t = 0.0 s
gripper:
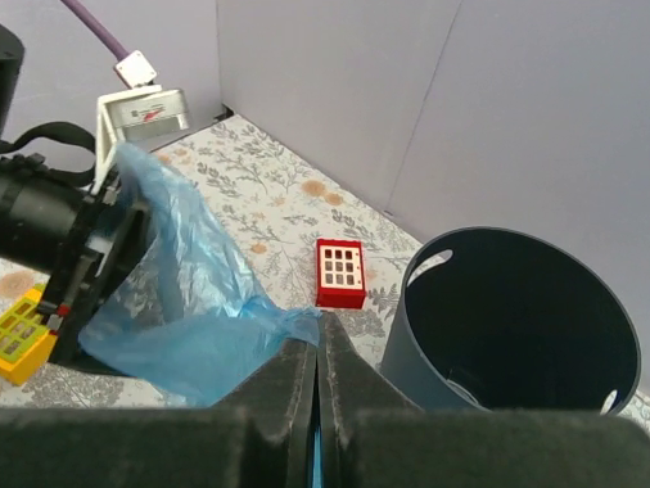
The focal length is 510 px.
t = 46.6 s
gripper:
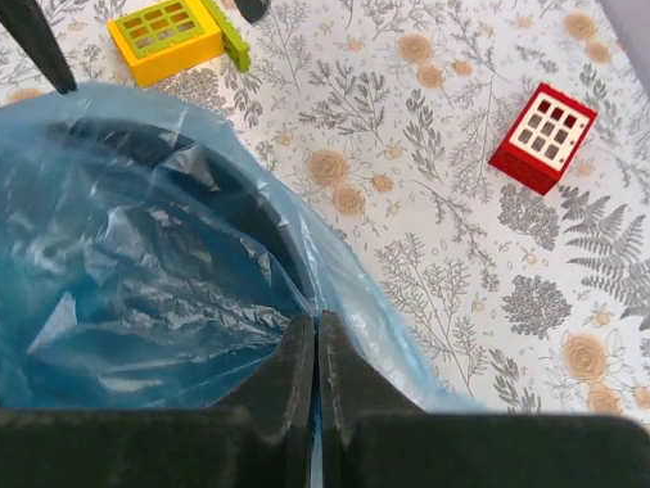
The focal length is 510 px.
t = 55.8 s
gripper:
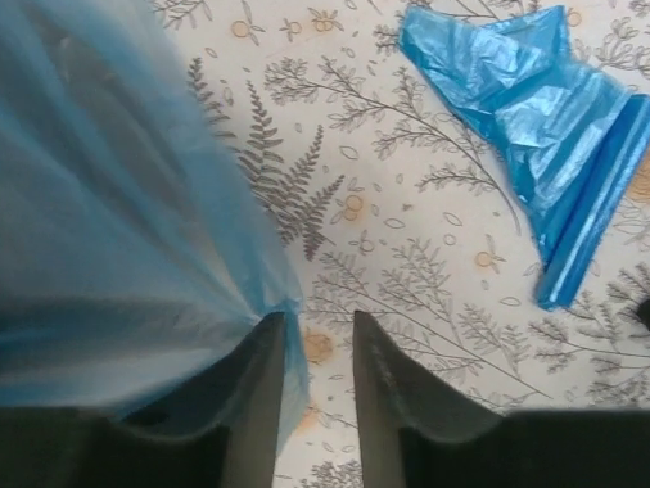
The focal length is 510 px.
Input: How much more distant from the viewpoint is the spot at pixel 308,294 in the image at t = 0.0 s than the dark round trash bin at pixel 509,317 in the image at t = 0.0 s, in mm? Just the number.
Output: 173
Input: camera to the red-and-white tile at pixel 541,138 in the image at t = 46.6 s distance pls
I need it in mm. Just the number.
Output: 482
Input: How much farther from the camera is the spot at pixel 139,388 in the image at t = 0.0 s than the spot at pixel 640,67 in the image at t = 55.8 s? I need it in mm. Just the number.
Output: 301
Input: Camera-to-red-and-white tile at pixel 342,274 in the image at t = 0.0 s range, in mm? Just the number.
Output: 678
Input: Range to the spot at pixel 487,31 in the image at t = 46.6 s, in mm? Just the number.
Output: 575
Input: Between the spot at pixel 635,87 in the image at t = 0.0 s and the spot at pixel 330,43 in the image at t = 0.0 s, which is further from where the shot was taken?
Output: spot at pixel 330,43 in the image at t = 0.0 s
